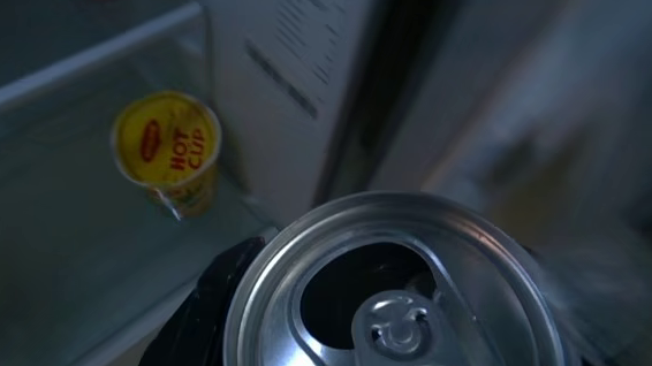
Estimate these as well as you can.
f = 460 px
Does the yellow cup at (166, 150) fit in 7.1 centimetres of space side to side? True or false? Answer: False
please estimate depth for the yellow cup at (166, 150) Answer: 41.8 centimetres
Where along the depth axis is the silver-topped drink can at (400, 347), counting from the camera? Answer: 6.7 centimetres
Tell me how far it is between the yellow cup at (166, 150) and the silver-topped drink can at (400, 347). Answer: 39.8 centimetres
